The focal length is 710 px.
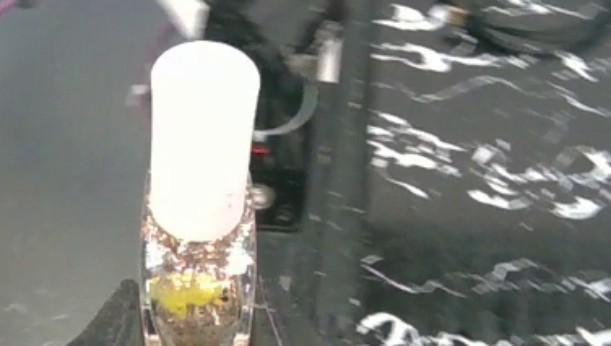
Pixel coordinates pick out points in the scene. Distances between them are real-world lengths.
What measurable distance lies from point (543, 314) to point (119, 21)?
1.316ft

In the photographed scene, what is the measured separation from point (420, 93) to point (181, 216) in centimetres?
44.5

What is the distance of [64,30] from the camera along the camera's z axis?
0.597 m

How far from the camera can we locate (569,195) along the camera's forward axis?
496mm

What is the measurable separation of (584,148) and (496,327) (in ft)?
0.473

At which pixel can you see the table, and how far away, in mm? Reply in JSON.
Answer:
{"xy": [577, 242], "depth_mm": 480}

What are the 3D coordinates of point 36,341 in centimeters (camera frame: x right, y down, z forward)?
(-18.8, 11.8, 46.7)

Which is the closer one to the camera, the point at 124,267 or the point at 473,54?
the point at 124,267

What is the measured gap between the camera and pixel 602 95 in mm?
531

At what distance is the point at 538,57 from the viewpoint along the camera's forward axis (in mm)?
549

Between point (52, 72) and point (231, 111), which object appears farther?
point (52, 72)

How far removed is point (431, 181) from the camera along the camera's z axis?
508 mm

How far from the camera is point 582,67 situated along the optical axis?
54.3 centimetres

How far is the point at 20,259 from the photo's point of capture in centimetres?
49.7

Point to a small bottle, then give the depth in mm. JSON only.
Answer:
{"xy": [200, 210], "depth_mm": 113}

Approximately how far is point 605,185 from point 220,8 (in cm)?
28.2

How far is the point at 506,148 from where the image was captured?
515mm

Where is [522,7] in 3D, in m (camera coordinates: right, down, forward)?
(0.163, -0.127, 0.573)
